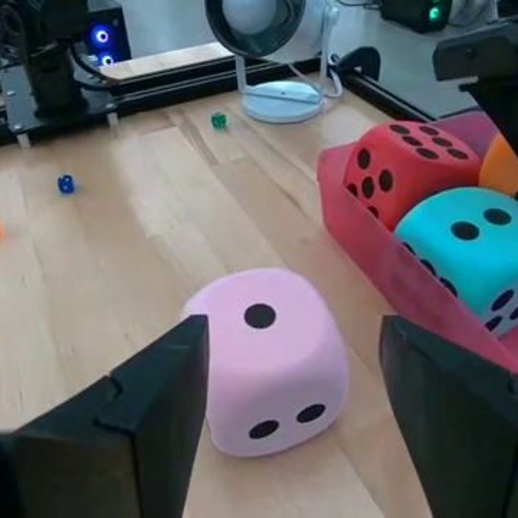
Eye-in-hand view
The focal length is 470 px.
In the camera image, does the green die @ (476, 252) fail to be on the gripper's right? -> no
Suppose a grasp at the current spot misses the red die @ (410, 163). Seen from the camera, which side of the empty grasp is the red die @ (410, 163) on, left or right? -> right
Trimming the image upward from its lower edge, which of the red die @ (410, 163) or the green die @ (476, 252) is the first to be trimmed off? -> the green die
